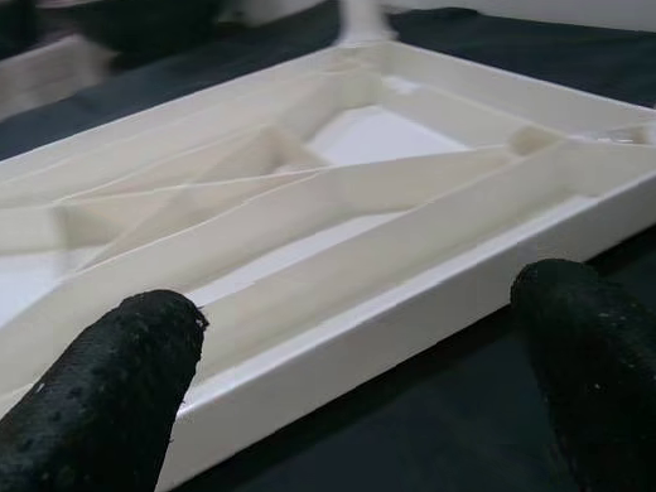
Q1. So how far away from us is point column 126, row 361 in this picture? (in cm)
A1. 7.2 cm from the camera.

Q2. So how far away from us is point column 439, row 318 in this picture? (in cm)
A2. 19.6 cm from the camera.

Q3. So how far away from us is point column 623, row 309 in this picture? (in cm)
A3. 7.6 cm from the camera.

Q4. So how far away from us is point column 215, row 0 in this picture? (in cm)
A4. 85.6 cm from the camera.

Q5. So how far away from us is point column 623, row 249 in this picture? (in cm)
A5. 22.6 cm from the camera.

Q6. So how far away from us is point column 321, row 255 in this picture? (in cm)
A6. 20.7 cm from the camera.

